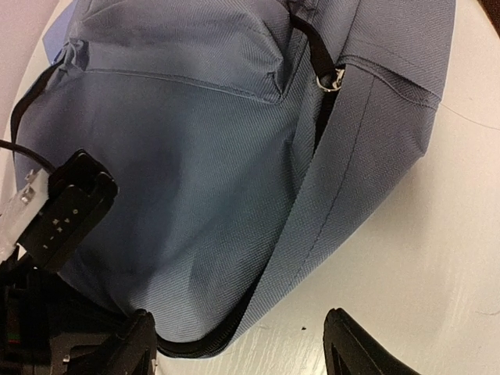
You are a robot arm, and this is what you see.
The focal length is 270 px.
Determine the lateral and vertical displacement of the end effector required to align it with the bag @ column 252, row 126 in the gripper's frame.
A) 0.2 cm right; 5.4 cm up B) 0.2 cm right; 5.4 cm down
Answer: A) 0.2 cm right; 5.4 cm up
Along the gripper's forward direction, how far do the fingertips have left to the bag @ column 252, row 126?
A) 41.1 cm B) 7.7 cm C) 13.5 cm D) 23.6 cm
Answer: B) 7.7 cm
